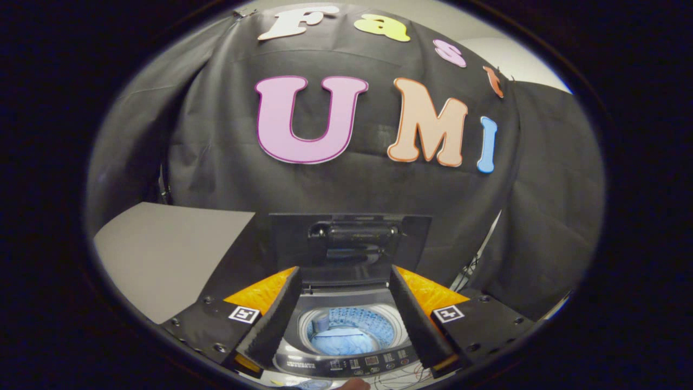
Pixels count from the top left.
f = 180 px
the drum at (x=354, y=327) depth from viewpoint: 45.7 centimetres
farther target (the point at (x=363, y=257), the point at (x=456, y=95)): The point at (x=456, y=95)
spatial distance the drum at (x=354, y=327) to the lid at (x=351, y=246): 39.1 centimetres
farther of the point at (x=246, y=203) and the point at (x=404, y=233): The point at (x=246, y=203)
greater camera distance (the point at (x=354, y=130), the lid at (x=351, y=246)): The point at (x=354, y=130)
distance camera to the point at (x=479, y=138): 57.6 centimetres
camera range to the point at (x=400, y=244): 39.7 centimetres
